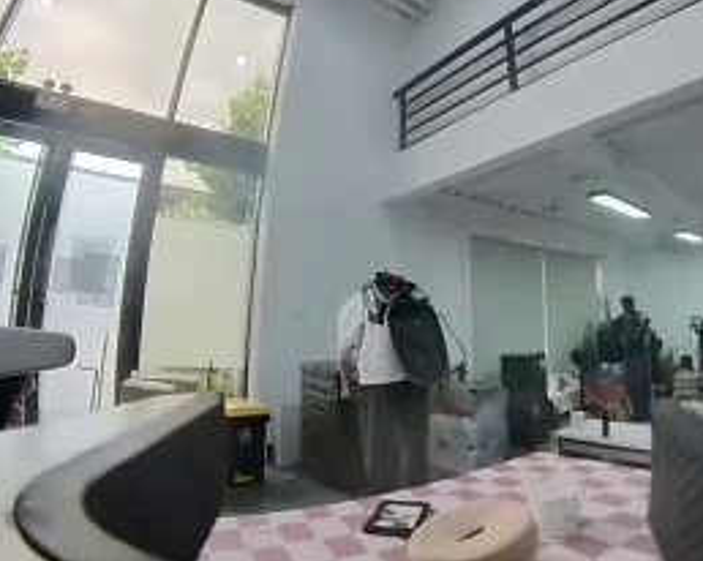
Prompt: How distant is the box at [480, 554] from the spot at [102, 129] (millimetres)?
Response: 3774 mm

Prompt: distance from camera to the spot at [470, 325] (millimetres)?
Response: 4536 mm

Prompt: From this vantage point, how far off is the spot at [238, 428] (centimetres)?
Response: 279.6 cm

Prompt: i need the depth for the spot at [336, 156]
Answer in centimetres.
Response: 386.5 cm

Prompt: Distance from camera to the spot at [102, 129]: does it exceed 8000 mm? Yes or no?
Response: No

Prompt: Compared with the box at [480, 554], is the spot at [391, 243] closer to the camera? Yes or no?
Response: No

